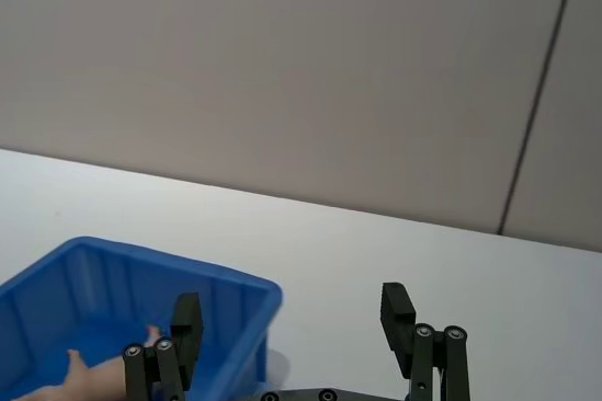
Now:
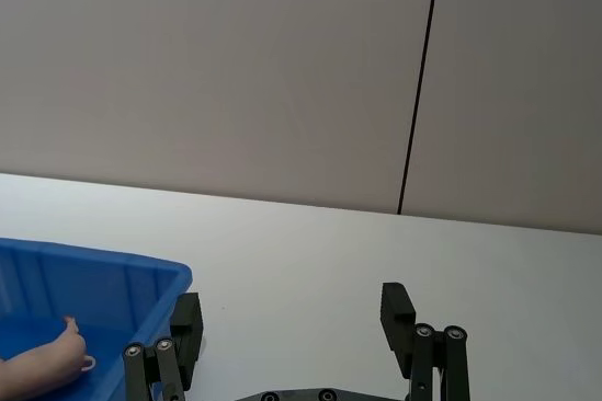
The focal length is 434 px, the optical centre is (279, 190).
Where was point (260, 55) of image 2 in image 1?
[358, 53]
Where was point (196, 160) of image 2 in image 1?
[281, 162]
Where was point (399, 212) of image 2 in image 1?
[500, 231]
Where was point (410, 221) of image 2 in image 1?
[517, 244]
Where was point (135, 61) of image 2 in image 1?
[225, 58]
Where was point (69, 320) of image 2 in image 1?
[152, 329]
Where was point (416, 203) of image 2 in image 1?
[522, 224]
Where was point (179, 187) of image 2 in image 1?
[260, 189]
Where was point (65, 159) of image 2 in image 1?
[150, 154]
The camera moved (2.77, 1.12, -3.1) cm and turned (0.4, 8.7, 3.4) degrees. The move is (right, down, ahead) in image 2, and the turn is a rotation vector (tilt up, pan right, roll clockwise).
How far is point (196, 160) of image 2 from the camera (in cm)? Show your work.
In image 1: (281, 162)
Lens distortion: small
Corrected for the turn = (281, 162) rotated by (-0.4, -8.7, -3.4) degrees = (213, 167)
Parallax in x = 213 - 196 = 17 px
Pixels from centre = 213 - 279 = -66 px
Depth = (focal length · move right - pixels from centre · move ahead) / parallax = (434 · 2.77 - (-66) · (-3.1)) / 17 = (1202.18 - 204.6) / 17 = 997.58 / 17 = 58.7 cm
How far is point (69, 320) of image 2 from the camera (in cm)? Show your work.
In image 1: (152, 329)
Lens distortion: small
Corrected for the turn = (152, 329) rotated by (-0.4, -8.7, -3.4) degrees = (85, 350)
Parallax in y = 350 - 320 = 30 px
Pixels from centre = 350 - 190 = 160 px
Depth = (focal length · move down - pixels from centre · move ahead) / parallax = (434 · 1.12 - 160 · (-3.1)) / 30 = (486.08 - (-496)) / 30 = 982.08 / 30 = 32.7 cm
